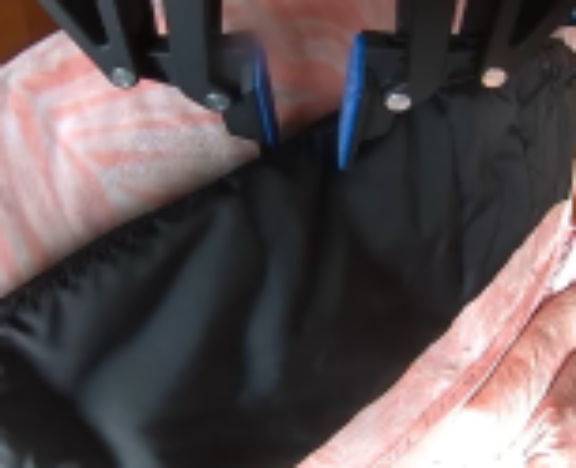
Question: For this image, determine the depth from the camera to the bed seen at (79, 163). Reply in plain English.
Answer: Depth: 9.2 centimeters.

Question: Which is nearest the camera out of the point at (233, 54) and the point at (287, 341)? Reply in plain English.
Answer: The point at (233, 54), by the look of it.

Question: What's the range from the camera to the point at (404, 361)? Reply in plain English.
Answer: 20.0 centimeters from the camera.

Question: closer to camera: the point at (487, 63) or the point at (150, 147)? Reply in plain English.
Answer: The point at (487, 63), I think.

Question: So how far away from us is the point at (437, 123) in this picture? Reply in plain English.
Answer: That's 15.9 centimeters.

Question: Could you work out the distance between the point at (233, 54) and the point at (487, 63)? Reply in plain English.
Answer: Somewhere around 6.3 centimeters.

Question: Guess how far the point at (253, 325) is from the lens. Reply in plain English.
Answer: About 12.5 centimeters from the camera.

